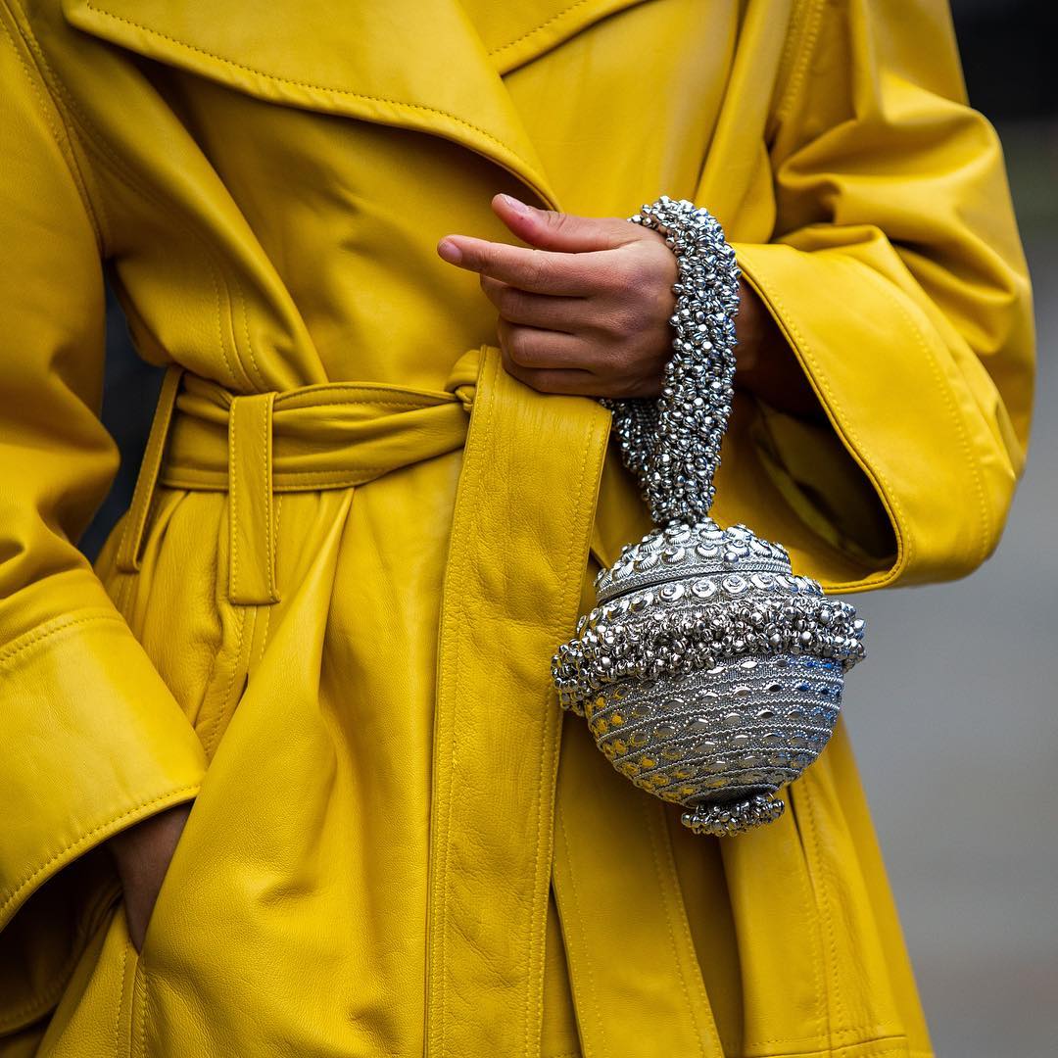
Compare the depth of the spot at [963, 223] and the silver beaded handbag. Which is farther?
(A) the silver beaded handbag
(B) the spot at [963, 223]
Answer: B
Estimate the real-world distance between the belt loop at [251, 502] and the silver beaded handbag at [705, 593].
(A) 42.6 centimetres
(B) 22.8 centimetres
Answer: B
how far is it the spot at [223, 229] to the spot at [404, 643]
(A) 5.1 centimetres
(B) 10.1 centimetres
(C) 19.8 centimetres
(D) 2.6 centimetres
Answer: C
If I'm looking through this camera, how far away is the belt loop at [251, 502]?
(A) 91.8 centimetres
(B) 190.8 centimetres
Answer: A
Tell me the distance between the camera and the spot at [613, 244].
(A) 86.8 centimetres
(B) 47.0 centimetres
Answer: A
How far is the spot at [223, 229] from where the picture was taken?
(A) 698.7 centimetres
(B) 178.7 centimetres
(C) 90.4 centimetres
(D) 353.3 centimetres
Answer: C
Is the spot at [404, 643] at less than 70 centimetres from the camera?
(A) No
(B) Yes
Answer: A
